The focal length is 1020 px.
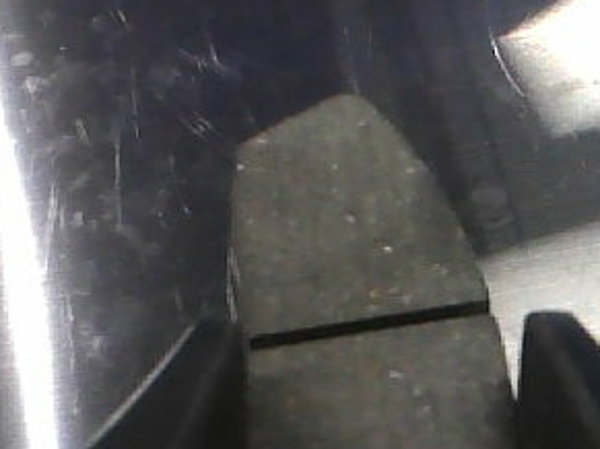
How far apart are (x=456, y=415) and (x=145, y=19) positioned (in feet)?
0.839

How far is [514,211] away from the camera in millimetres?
314

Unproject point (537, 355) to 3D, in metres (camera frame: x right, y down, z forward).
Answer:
(0.025, 0.014, 0.108)

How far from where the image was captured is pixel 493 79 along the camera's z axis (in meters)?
0.330

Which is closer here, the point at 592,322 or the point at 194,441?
the point at 194,441

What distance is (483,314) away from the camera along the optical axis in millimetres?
115

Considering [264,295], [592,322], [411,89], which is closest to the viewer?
[264,295]

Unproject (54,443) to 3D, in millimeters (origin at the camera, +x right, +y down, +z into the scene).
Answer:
(-67, 59, 292)

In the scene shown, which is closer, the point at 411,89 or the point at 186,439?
the point at 186,439

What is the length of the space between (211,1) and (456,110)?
0.091m

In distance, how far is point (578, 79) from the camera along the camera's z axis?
331 millimetres

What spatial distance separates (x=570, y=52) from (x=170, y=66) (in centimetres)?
13.4

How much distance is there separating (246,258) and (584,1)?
0.773 ft

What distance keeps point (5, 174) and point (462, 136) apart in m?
0.143

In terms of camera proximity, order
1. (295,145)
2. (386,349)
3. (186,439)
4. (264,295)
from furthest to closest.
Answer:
(295,145), (264,295), (386,349), (186,439)

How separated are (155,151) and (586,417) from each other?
0.797 feet

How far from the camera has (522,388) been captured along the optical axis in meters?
0.116

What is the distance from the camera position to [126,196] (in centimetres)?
31.6

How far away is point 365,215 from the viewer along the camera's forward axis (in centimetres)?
15.7

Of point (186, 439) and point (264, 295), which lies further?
point (264, 295)

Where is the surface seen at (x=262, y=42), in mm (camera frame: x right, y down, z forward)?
(-13, -61, 335)

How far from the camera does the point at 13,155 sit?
12.70 inches

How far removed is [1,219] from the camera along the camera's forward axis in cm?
31.6
